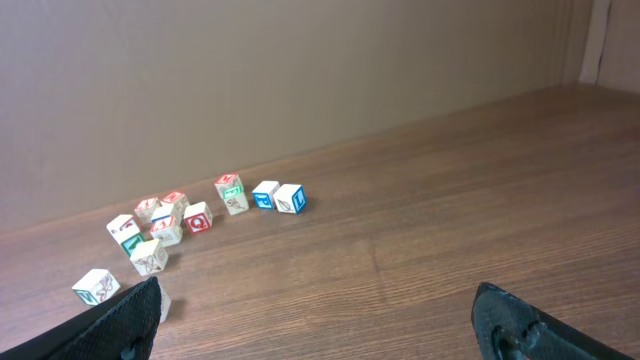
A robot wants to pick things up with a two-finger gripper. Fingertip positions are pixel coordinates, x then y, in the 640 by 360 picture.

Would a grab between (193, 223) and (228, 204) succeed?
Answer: No

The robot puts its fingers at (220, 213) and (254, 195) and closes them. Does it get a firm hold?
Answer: Yes

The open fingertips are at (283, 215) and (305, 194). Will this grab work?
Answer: Yes

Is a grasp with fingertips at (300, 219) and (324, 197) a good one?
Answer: No

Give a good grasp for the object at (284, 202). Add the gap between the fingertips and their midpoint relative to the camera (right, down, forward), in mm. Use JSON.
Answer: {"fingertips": [[279, 216], [306, 192]], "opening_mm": 61, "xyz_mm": [-33, 36, 459]}

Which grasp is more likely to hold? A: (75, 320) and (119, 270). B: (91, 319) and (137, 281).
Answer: A

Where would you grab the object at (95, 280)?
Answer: [[82, 312], [117, 276]]

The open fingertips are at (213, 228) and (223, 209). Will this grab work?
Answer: No

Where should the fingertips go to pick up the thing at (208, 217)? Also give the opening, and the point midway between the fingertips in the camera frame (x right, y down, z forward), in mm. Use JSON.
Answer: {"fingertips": [[206, 233], [212, 206]], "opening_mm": 71, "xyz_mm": [-159, 60, 480]}

